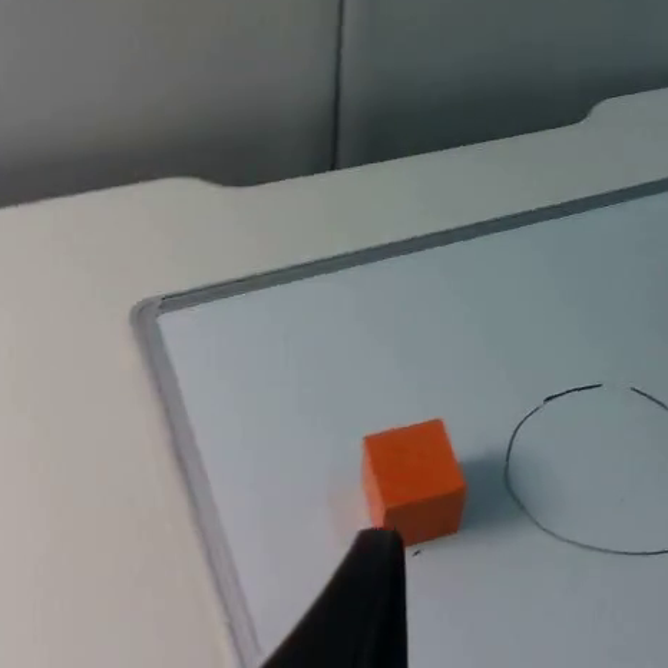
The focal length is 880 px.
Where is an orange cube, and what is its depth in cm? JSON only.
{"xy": [413, 475], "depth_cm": 48.3}
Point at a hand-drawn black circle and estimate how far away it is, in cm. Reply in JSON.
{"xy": [655, 496], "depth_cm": 55.4}
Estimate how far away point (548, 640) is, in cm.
48.7
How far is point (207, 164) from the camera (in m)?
0.780
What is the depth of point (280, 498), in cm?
52.7
